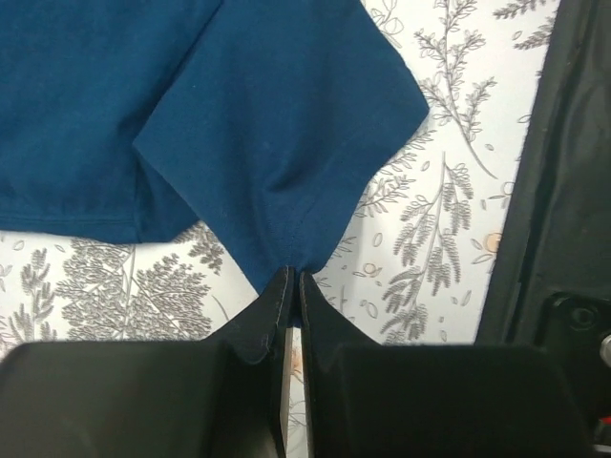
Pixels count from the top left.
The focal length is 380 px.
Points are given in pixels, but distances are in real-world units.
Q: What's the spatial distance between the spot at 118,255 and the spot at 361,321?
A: 154 millimeters.
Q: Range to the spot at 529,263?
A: 199 millimeters.
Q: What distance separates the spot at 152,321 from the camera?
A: 233 millimeters.
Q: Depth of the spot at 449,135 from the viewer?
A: 198 millimeters.
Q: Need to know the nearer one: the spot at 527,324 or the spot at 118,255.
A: The spot at 527,324.
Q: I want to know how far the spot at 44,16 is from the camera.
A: 227 millimeters.
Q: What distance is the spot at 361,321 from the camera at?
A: 211 millimeters.
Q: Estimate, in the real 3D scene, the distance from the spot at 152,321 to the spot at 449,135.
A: 205 millimeters.
